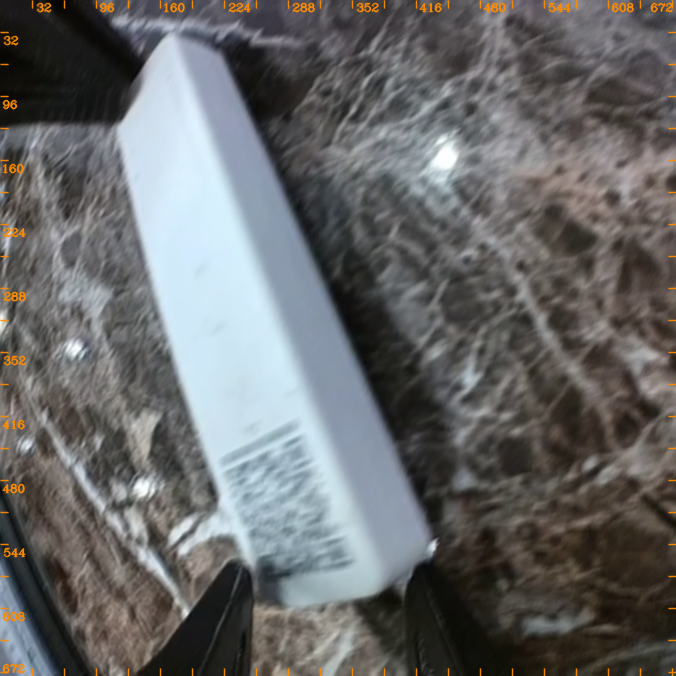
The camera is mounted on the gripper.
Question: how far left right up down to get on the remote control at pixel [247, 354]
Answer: left 1.7 cm, up 4.5 cm

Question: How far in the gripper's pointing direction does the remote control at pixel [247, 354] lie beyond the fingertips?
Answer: 2.0 cm

